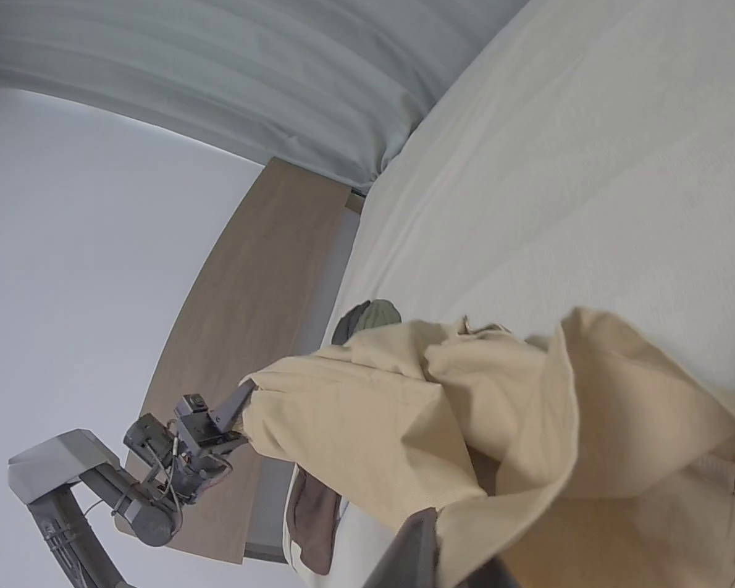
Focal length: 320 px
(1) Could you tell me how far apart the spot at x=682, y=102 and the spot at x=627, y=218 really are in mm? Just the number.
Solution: 120
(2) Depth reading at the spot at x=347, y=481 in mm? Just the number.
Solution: 225
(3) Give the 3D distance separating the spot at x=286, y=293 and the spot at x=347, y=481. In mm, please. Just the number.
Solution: 986
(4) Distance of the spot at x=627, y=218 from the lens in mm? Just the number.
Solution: 188
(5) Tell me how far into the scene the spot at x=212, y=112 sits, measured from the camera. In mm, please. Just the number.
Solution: 1288
